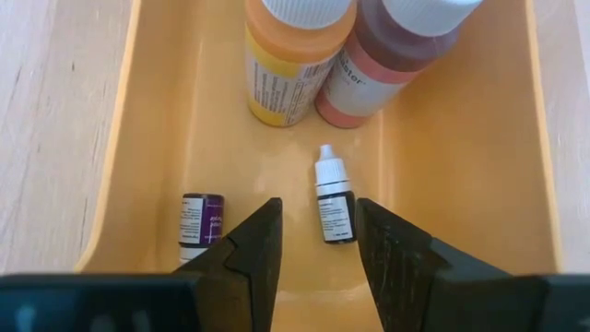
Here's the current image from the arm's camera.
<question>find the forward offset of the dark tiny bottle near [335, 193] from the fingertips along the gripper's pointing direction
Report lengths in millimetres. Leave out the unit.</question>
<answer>37</answer>
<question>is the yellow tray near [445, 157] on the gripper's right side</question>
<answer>Yes.</answer>
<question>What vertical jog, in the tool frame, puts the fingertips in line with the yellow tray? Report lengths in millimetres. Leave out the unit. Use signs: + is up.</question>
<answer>11</answer>
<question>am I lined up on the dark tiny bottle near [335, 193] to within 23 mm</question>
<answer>Yes.</answer>
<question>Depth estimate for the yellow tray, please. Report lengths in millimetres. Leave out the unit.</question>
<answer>139</answer>
